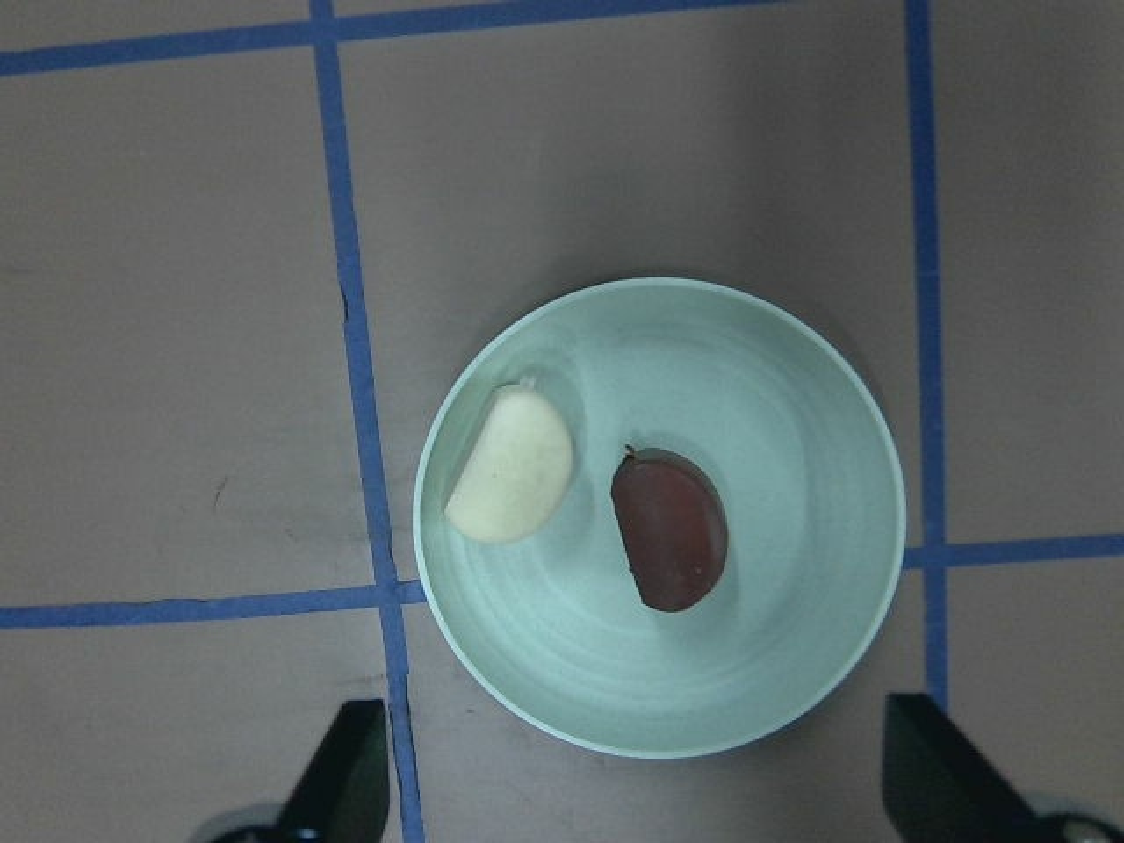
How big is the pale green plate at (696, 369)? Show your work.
Physical size: about 19.8 cm
Opposite edges: (415, 517), (903, 517)
Size in the image = 903 - 415 = 488 px
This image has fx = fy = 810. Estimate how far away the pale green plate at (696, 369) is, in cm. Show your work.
Distance = focal length * physical size / size in the image = 810 * 19.8 / 488 = 32.9 cm
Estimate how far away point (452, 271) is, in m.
0.347
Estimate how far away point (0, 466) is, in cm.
36.4
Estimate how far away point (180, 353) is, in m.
0.355
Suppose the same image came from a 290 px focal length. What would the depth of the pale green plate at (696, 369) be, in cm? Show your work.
Distance = focal length * physical size / size in the image = 290 * 19.8 / 488 = 11.8 cm
